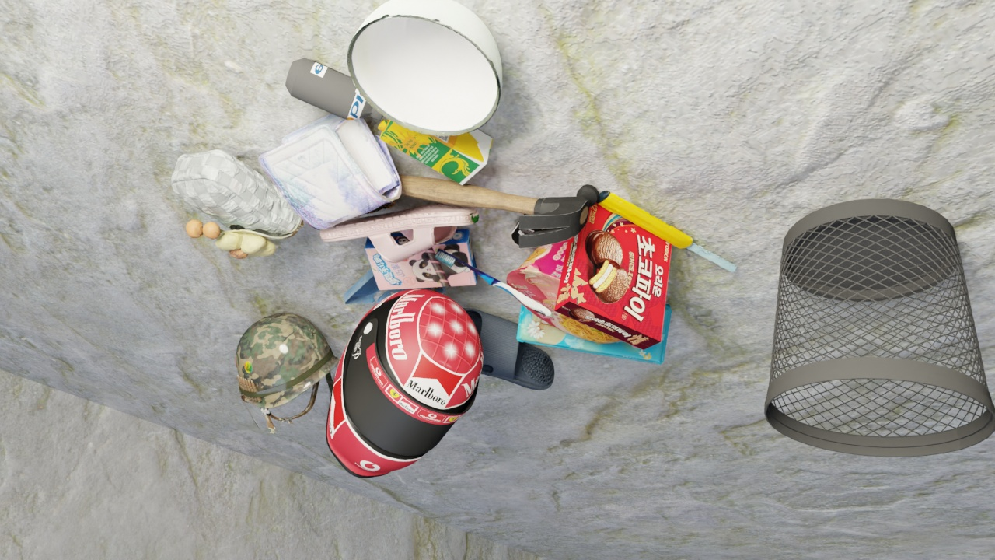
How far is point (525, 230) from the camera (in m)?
0.938
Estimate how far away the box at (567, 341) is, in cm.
113.8
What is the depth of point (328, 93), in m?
0.779
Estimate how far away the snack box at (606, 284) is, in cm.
90.3
